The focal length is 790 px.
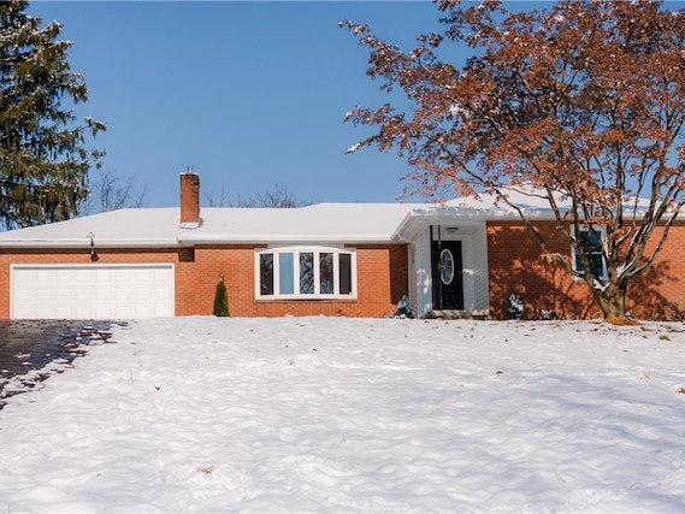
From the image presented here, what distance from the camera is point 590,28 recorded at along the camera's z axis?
15115 millimetres

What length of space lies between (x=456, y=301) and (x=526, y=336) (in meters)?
6.57

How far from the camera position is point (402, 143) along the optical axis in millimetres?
16306

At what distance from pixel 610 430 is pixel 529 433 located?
29.2 inches

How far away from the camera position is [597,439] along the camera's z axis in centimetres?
685

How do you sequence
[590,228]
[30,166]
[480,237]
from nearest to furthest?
[590,228]
[480,237]
[30,166]

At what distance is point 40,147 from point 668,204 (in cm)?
2298

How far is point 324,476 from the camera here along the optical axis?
6141 millimetres

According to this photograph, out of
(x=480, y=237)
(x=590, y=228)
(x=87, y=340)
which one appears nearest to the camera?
(x=87, y=340)

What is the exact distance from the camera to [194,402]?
833 centimetres

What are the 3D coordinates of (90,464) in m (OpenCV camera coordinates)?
(-2.02, 1.66, 6.31)

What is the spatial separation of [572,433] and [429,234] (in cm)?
1266

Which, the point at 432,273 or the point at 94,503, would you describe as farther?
the point at 432,273

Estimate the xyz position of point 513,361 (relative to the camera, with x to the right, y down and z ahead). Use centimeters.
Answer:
(236, 145, 1086)

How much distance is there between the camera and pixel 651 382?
30.3 feet

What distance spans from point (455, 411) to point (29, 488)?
4054 millimetres

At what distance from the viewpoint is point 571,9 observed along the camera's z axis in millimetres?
15258

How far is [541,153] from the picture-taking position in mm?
15666

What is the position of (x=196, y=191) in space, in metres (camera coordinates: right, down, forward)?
(-4.29, -1.91, 23.20)

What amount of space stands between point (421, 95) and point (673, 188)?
541 cm

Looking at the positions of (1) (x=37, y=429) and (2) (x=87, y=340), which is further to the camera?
(2) (x=87, y=340)

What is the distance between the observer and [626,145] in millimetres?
15556
